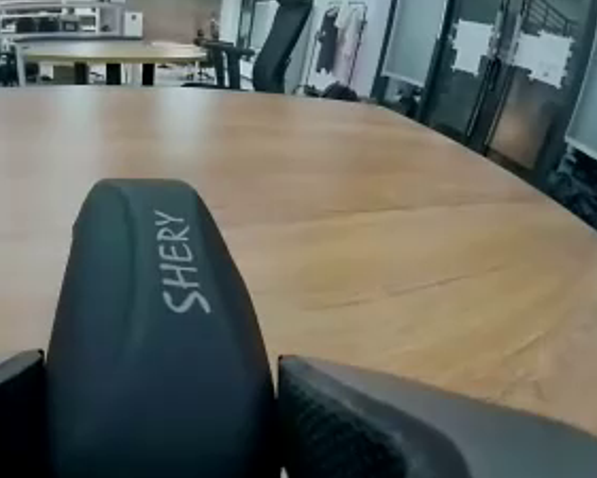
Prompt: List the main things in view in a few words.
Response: Table, gripper, chair, hanging clothes, glass doors

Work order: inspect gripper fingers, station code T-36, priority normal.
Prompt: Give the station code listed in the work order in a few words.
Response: Station code T-36

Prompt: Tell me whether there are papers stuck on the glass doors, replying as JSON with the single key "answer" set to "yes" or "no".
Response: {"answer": "yes"}

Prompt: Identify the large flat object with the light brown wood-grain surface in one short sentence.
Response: It is a wooden table.

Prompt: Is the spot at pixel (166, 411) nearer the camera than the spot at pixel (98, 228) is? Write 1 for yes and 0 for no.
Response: 1

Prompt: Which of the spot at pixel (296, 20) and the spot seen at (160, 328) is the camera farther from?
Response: the spot at pixel (296, 20)

